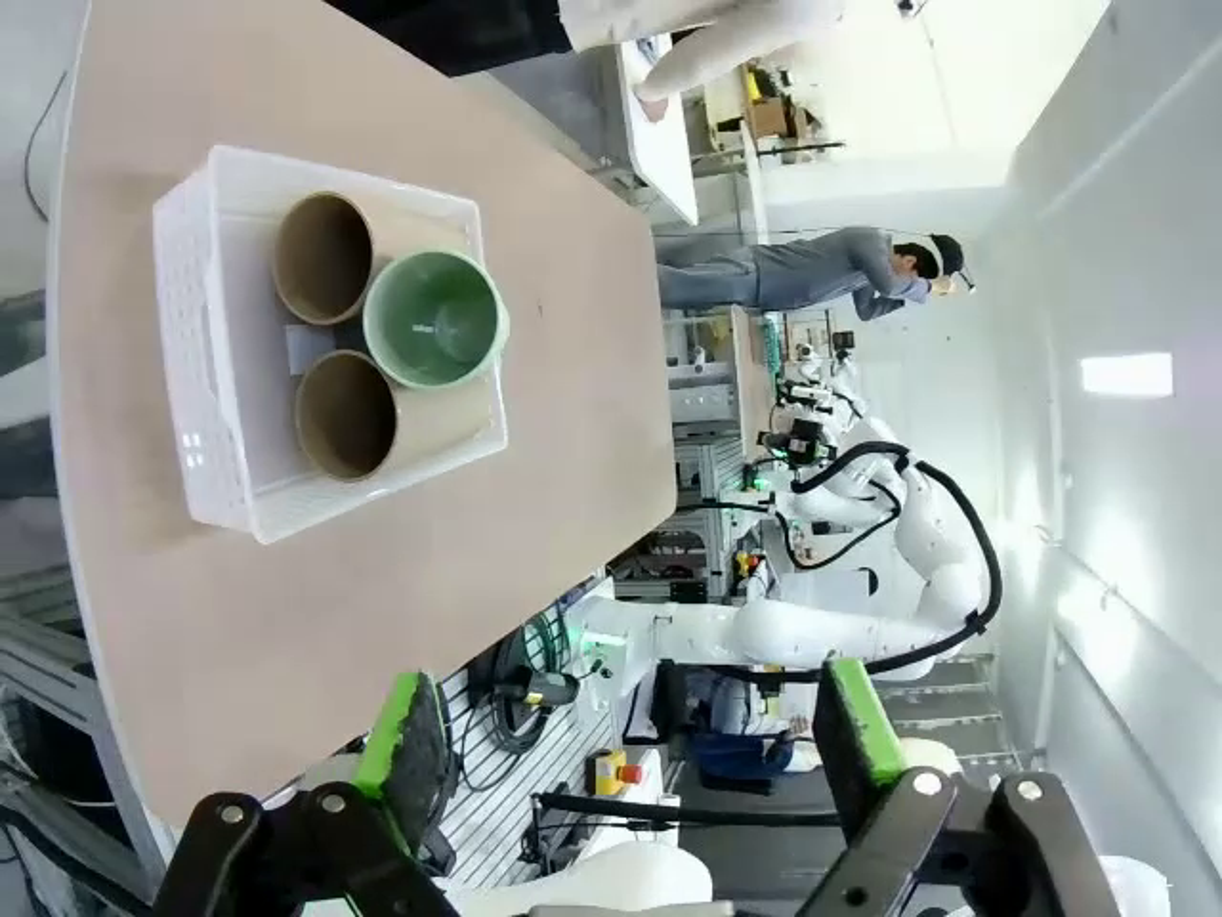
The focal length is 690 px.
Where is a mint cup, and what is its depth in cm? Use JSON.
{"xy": [436, 323], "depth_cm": 43.6}
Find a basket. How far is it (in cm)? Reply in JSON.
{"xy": [197, 381], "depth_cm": 33.7}
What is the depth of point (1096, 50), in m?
2.088
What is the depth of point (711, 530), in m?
2.838
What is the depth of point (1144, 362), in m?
2.286
